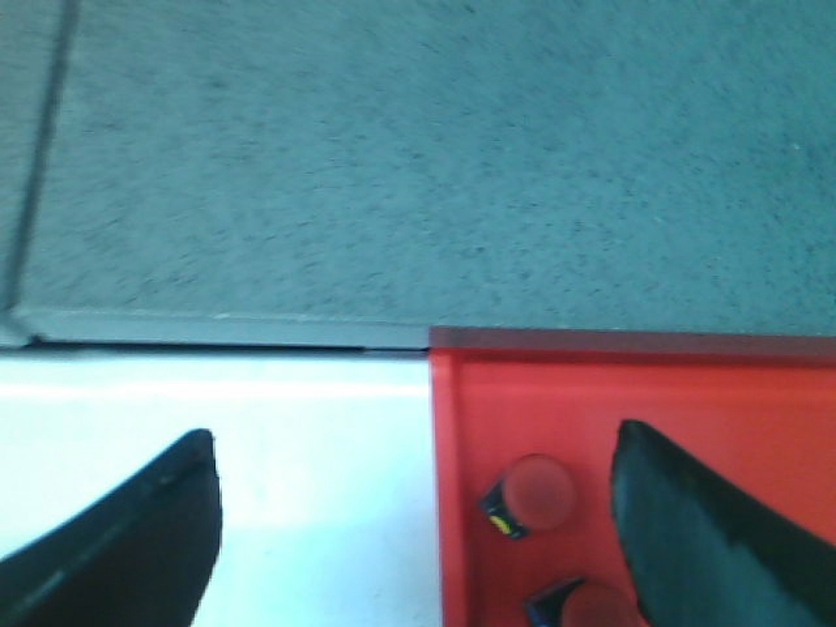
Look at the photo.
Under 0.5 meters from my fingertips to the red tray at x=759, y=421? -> Yes
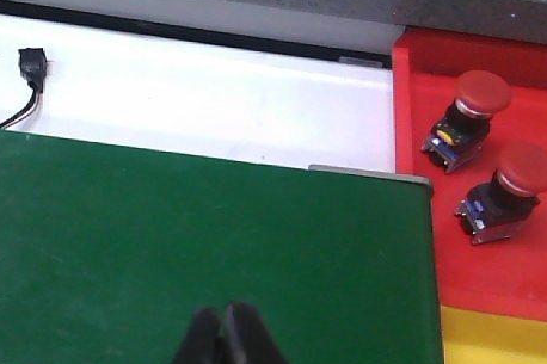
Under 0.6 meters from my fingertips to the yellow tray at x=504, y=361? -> Yes
